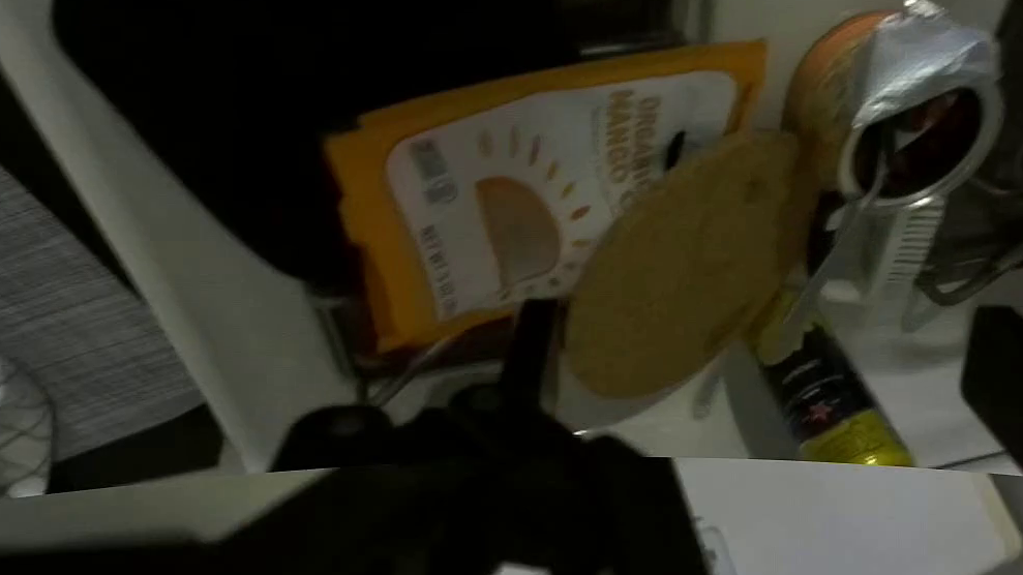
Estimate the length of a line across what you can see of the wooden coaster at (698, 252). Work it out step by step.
True span ≈ 17.0 cm
Edge pixels: (581, 380), (800, 149)
Span in the image = √((800 − 581)² + (380 − 149)²) = 318 px
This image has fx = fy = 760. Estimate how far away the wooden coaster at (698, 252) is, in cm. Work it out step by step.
Depth = focal length × true span / span in the image = 760 × 17.0 / 318 = 40.6 cm
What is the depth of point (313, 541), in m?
0.09
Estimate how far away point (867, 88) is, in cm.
34.4
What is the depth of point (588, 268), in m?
0.35
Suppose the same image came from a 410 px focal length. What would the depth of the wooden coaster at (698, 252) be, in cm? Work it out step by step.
Depth = focal length × true span / span in the image = 410 × 17.0 / 318 = 21.9 cm
